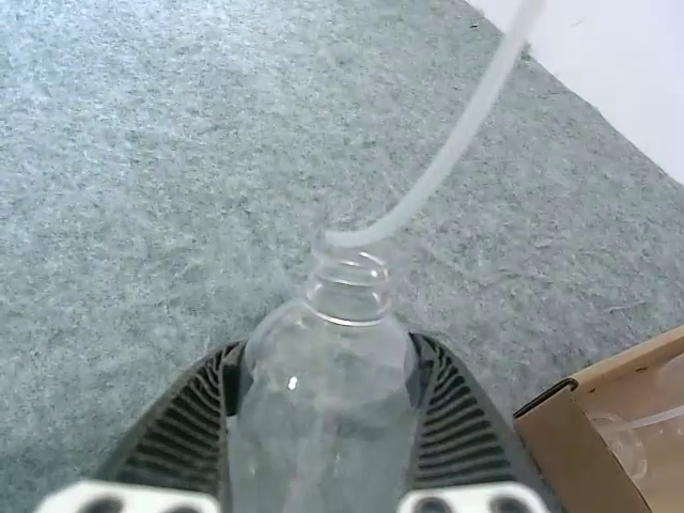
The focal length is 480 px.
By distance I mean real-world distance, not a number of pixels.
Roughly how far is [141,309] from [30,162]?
116 mm

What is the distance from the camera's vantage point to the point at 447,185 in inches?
12.64

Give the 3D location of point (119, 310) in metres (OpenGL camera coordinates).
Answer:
(-0.111, -0.025, -0.231)

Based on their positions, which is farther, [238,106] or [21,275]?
[238,106]

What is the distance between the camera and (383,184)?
30.8 centimetres

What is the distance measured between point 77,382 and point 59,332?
26mm

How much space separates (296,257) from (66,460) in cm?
13.7

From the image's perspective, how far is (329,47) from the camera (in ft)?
1.264

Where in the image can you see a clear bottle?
[326, 397]

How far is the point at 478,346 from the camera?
256mm

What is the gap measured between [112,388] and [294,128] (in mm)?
196

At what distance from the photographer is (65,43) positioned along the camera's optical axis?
13.05 inches

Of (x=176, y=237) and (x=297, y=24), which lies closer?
(x=176, y=237)

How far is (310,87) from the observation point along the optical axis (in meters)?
0.355

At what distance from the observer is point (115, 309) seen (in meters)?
0.231

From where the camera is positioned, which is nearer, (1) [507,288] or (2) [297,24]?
(1) [507,288]

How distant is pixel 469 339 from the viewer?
25.8 centimetres

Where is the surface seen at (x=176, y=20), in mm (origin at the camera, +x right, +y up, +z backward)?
(-133, 181, -370)
